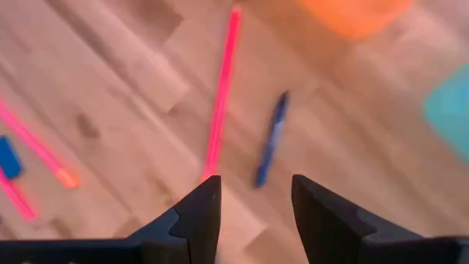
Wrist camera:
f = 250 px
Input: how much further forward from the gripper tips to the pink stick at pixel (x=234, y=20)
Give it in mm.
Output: 164
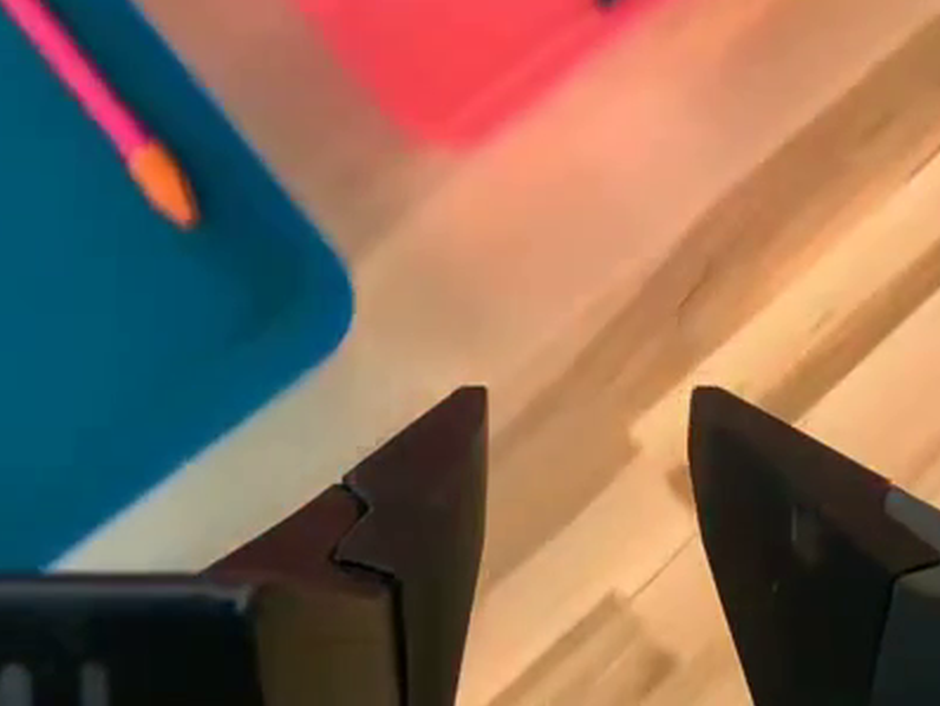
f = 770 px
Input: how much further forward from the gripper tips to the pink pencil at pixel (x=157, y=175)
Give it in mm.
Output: 125
